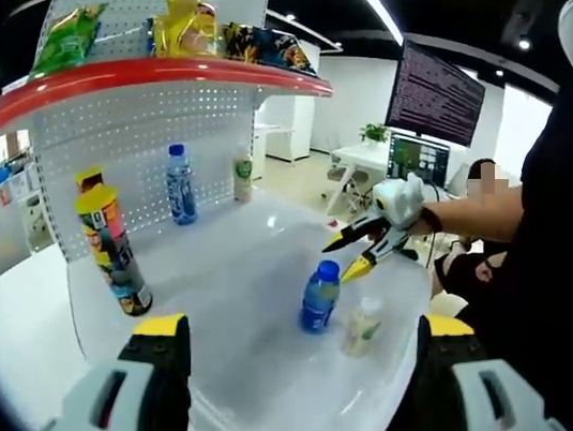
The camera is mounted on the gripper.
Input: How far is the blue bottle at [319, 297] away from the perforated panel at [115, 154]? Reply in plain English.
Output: The 3D distance between the blue bottle at [319, 297] and the perforated panel at [115, 154] comes to 22.5in.
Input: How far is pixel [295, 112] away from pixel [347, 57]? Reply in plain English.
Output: The 3D distance between pixel [295, 112] and pixel [347, 57] comes to 80.3in.
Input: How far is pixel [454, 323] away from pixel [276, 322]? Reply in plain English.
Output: The 3D distance between pixel [454, 323] and pixel [276, 322] comes to 18.0in.
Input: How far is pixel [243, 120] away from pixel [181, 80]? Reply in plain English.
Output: The 3D distance between pixel [243, 120] and pixel [181, 80] comes to 18.8in.
